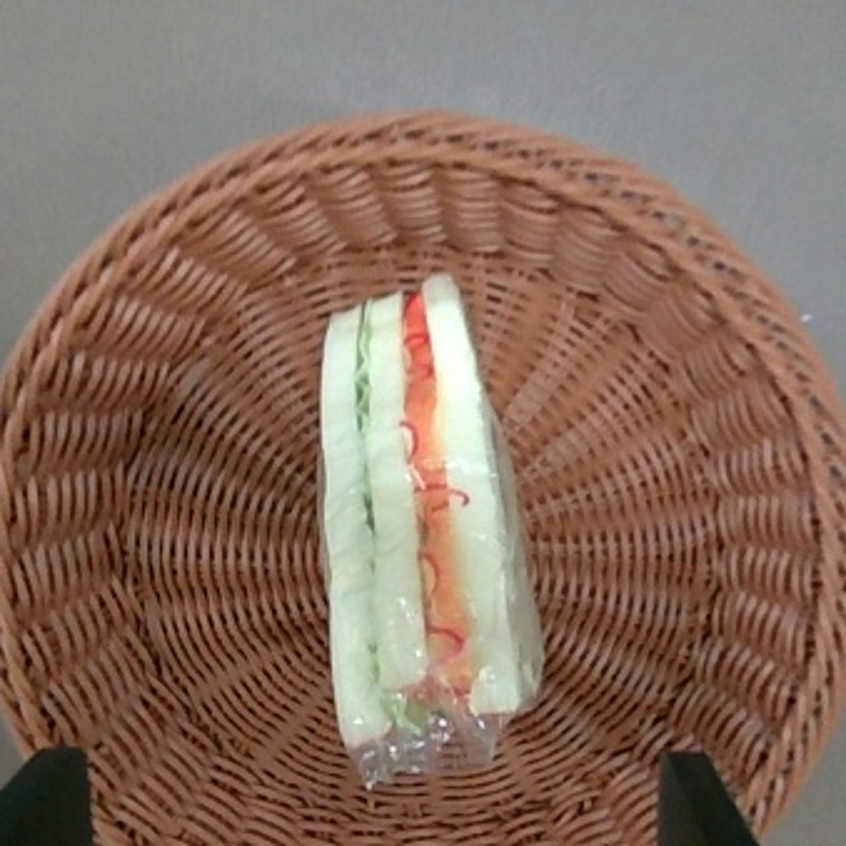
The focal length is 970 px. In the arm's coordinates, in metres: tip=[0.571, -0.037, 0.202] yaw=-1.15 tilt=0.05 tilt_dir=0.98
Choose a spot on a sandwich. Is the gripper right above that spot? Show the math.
Sandwich: at (425, 532)
Going straight down, the gripper lands at: (412, 619)
Offset right in the image ≈ 0.003 m
Offset up in the image ≈ 0.018 m
Image right, in the arm's axes = (cos(yaw), sin(yaw)) = (cos(-1.15), sin(-1.15)) = (0.408, -0.913)
Image up, in the arm's axes = (-sin(yaw), cos(yaw)) = (0.913, 0.408)
Move = offset right × image right + offset up × image up = 0.003 × (0.408, -0.913) + 0.018 × (0.913, 0.408) = (0.018, 0.005) m
New position = tip + move = (0.571, -0.037) + (0.018, 0.005) = (0.589, -0.032) m
Distance to move = √(0.018² + 0.005²) = 0.019 m
Lined up (within 0.02 m)? 0.019 < 0.02, so yes
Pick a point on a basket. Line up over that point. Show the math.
Basket: at (150, 597)
Going straight down, the gripper lands at: (412, 619)
Offset right in the image ≈ -0.104 m
Offset up in the image ≈ -0.025 m (as if seen from straight overhead; perspective puts the point's pixel above the landing spot)
Image right, in the arm's axes = (cos(yaw), sin(yaw)) = (cos(-1.15), sin(-1.15)) = (0.408, -0.913)
Image up, in the arm's axes = (-sin(yaw), cos(yaw)) = (0.913, 0.408)
Move = offset right × image right + offset up × image up = -0.104 × (0.408, -0.913) + (-0.025) × (0.913, 0.408) = (-0.065, 0.085) m
New position = tip + move = (0.571, -0.037) + (-0.065, 0.085) = (0.506, 0.048) m
Distance to move = √((-0.065)² + 0.085²) = 0.107 m
Lined up before moving (within 0.02 m)? 0.107 ≥ 0.02, so no
